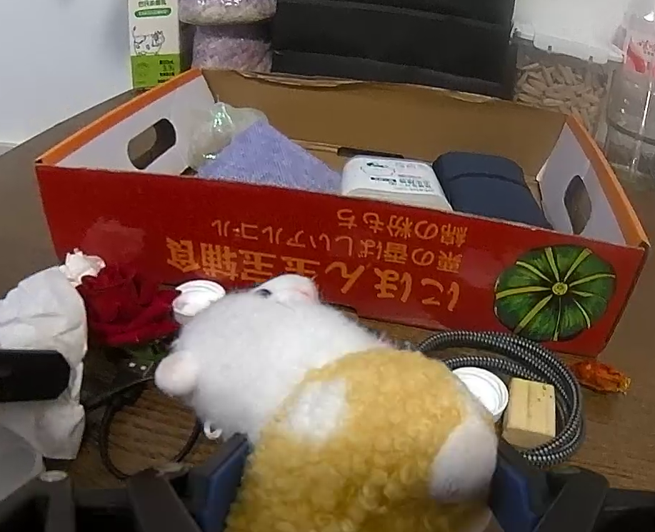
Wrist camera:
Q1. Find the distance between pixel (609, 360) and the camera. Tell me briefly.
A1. Maybe 25.6 cm.

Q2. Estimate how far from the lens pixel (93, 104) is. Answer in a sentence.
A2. It's about 84.6 cm away.

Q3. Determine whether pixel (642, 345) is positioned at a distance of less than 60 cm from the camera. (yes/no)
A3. Yes.

